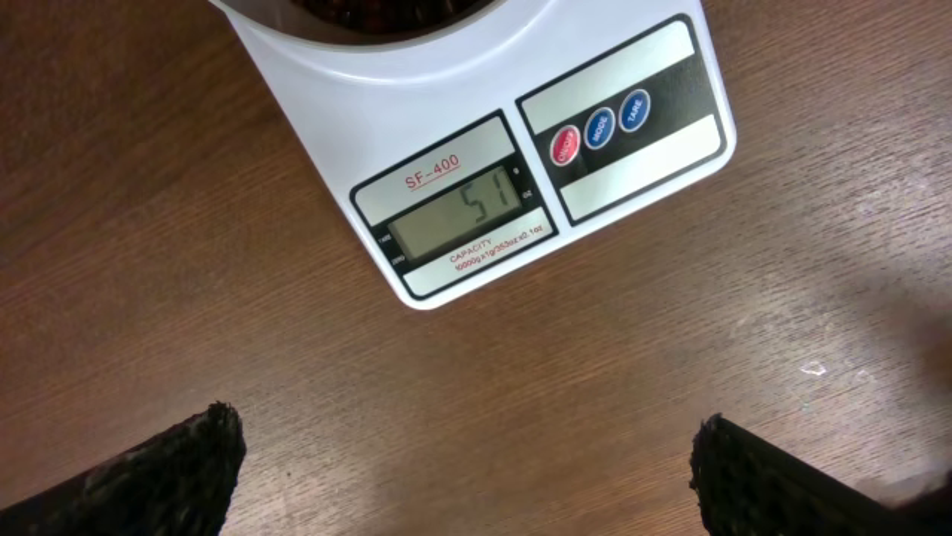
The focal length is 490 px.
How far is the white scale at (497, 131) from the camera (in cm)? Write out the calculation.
Physical size ~ 16.5 cm
Edges: (310, 154), (731, 154)
Apparent size = 731 - 310 = 421 px
Depth = focal length * physical size / apparent size = 490 * 16.5 / 421 = 19.2 cm
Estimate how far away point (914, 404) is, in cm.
23.7
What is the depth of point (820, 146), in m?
0.20
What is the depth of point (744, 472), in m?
0.08
